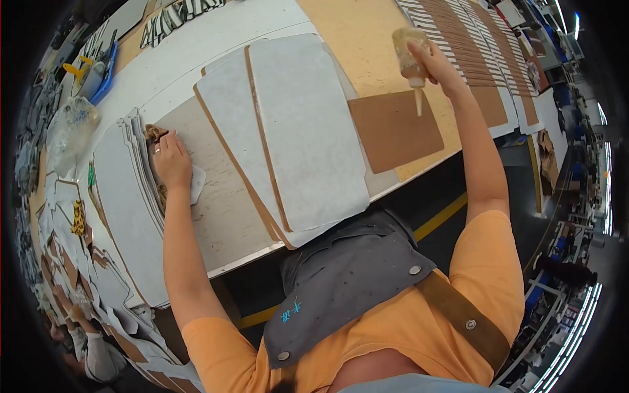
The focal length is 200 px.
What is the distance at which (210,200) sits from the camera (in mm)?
362

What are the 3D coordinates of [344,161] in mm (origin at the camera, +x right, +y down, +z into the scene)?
(47, -56, 386)

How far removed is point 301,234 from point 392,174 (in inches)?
8.73

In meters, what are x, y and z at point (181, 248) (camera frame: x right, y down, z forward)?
(-0.218, 0.091, 0.254)

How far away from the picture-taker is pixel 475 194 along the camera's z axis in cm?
26.9

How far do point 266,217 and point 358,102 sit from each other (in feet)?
0.972

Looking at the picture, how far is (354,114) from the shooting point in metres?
0.387

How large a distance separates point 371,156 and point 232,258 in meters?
0.349

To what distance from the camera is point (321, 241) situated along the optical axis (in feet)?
1.442

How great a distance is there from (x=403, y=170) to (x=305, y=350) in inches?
14.87

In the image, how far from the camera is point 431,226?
115.6cm

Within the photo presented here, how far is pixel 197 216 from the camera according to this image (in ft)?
1.174

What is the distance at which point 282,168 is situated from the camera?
0.375m

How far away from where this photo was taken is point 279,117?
371 millimetres

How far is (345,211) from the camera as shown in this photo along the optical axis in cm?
38.7

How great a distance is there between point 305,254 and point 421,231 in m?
1.018

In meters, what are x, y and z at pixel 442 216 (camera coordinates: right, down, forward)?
(0.808, 0.171, 1.147)
